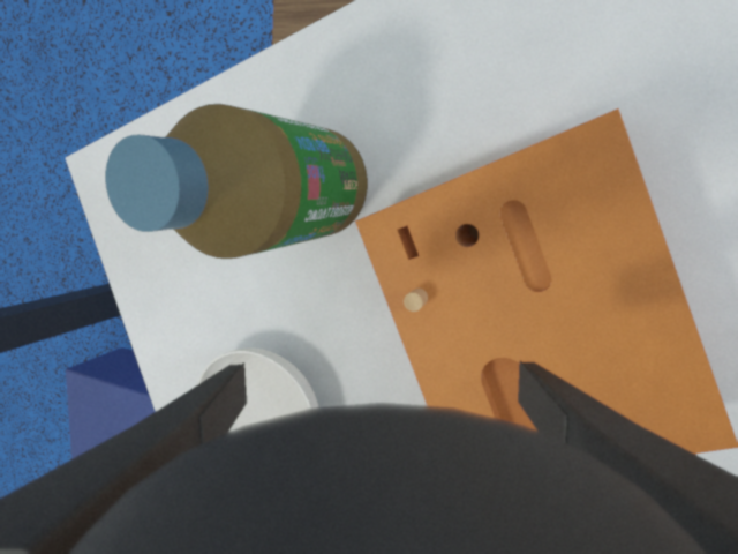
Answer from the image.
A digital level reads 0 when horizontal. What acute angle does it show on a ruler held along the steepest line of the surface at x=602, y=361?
0°
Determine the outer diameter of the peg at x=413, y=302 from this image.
0.008 m
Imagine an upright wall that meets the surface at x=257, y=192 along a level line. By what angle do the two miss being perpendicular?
56°
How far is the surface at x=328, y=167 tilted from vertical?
0°
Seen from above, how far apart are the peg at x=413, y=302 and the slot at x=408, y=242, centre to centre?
0.025 m
